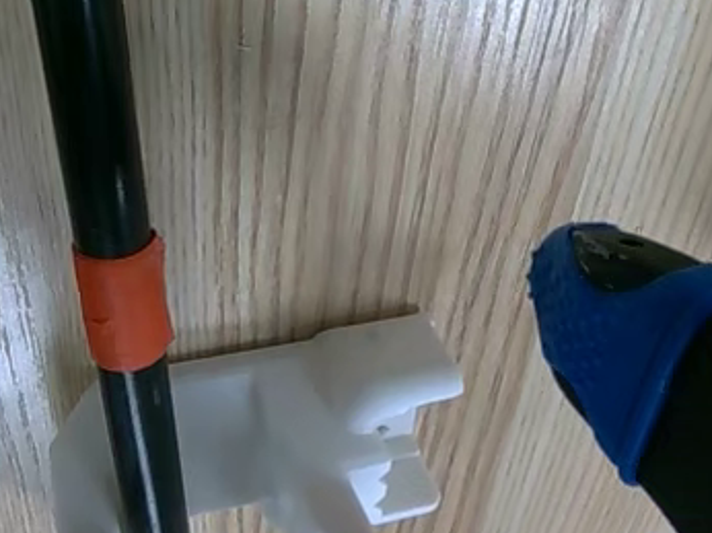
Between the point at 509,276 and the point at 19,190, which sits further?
the point at 509,276

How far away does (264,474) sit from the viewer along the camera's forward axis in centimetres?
16.7

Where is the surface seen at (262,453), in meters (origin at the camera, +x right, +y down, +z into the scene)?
(-0.020, 0.038, 0.167)

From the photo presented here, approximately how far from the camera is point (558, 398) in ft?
0.745

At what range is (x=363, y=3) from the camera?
0.135 m

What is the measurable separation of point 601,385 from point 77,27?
0.076 meters

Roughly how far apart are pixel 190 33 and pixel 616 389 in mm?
83

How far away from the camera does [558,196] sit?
179mm

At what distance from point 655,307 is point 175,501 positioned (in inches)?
3.75

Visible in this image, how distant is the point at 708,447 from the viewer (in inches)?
3.40

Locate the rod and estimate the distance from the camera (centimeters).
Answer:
[83,42], 9.5 centimeters

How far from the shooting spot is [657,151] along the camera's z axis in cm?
18.1

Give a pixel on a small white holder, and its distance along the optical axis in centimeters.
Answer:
(299, 435), 16.5 centimeters

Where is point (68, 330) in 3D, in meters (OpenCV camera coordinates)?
(-0.057, 0.013, 0.157)

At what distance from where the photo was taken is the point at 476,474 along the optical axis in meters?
0.238

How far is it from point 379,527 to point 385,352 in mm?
88

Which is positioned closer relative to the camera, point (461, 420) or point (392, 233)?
point (392, 233)

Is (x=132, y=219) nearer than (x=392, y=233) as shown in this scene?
Yes

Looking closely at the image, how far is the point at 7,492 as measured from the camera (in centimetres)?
17.9
